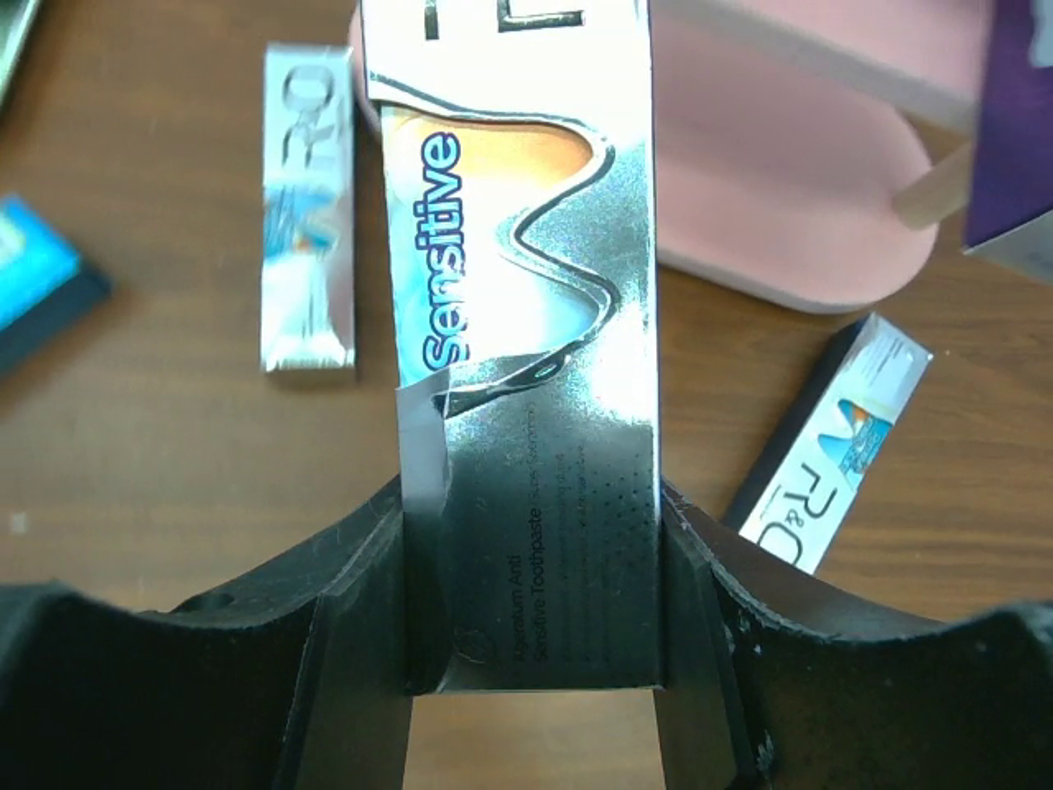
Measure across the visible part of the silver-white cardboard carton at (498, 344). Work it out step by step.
Actual span ≈ 4.4 cm
Edge pixels: (397, 347), (657, 340)
Span in pixels = sqrt((657 - 397)^2 + (347 - 340)^2) = 260 px
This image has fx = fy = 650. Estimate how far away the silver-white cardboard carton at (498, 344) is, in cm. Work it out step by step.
Distance = focal length * actual span / span in pixels = 650 * 4.4 / 260 = 11.0 cm
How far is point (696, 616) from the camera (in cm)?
7.5
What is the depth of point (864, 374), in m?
0.378
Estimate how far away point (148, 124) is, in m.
0.377
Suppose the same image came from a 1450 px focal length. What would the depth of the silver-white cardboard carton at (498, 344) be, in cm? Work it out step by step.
Distance = focal length * actual span / span in pixels = 1450 * 4.4 / 260 = 24.5 cm
